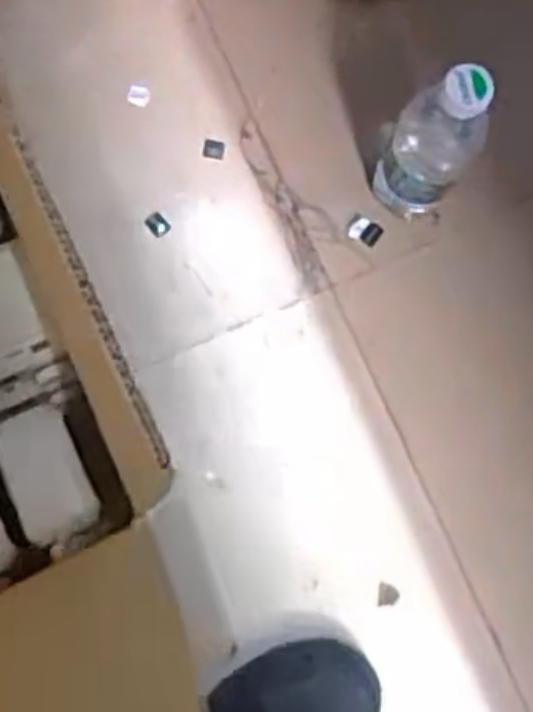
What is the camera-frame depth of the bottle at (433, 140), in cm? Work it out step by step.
Opposite edges: (491, 73), (381, 203)
True span parallel to the image plane ~ 12.9 cm
Apparent span = sqrt((491 - 381)**2 + (203 - 73)**2) = 170 px
Focal length ~ 940 px
Distance = focal length * true span / apparent span = 940 * 12.9 / 170 = 71.3 cm
